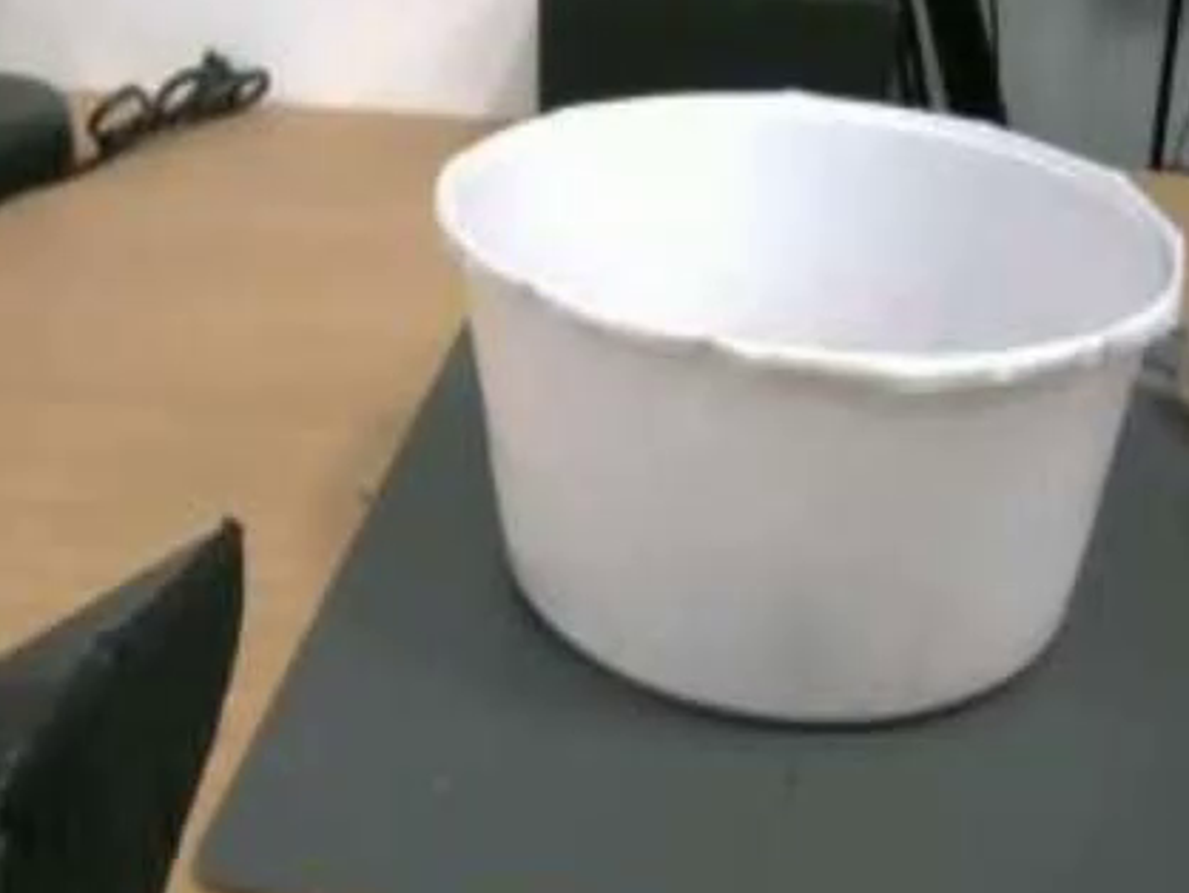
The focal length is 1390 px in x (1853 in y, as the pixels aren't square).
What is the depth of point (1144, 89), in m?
3.176
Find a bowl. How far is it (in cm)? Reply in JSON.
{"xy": [809, 396], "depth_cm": 33.9}
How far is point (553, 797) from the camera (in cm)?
37.1
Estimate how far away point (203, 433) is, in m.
0.536
